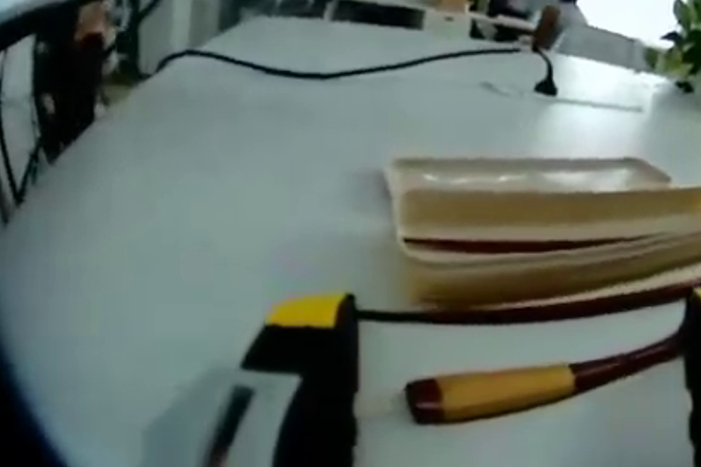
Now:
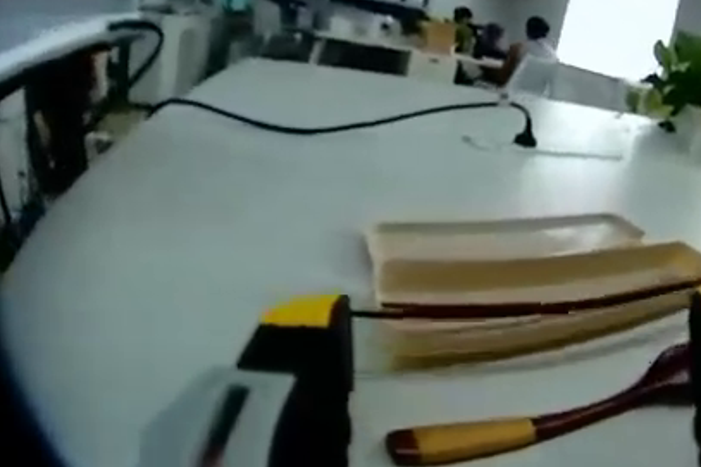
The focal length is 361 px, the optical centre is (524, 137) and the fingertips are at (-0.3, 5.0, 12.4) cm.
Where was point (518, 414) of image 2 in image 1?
[549, 360]
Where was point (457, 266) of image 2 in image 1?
[480, 200]
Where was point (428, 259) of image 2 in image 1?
[449, 193]
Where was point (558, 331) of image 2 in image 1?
[587, 270]
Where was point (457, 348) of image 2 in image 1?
[481, 282]
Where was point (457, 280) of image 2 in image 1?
[480, 214]
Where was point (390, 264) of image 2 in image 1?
[410, 198]
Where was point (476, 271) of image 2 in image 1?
[504, 204]
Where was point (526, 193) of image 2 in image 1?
[549, 136]
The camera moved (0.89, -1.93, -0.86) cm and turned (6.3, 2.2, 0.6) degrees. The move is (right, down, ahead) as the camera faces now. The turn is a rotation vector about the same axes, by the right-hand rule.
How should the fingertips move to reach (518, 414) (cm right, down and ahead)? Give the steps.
Same point in image 1: (549, 360)
Lens distortion: too large to triangulate
Estimated depth: about 11.9 cm
Right of the camera: about -0.3 cm
Down from the camera: about 11.7 cm
Offset = (right, down, depth) - fingertips = (-0.3, 11.7, 11.9) - (-0.3, 5.0, 12.4) = (0.0, 6.7, -0.5) cm
Would closing now pinch that exact spot? no
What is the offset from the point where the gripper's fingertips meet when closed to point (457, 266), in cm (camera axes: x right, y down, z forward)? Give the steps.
Same point in image 1: (480, 200)
Lens distortion: too large to triangulate
Estimated depth: about 18.5 cm
Right of the camera: about -3.7 cm
Down from the camera: about 7.0 cm
Offset = (right, down, depth) - fingertips = (-3.7, 7.0, 18.5) - (-0.3, 5.0, 12.4) = (-3.4, 2.0, 6.1) cm
Would closing now pinch that exact spot? no
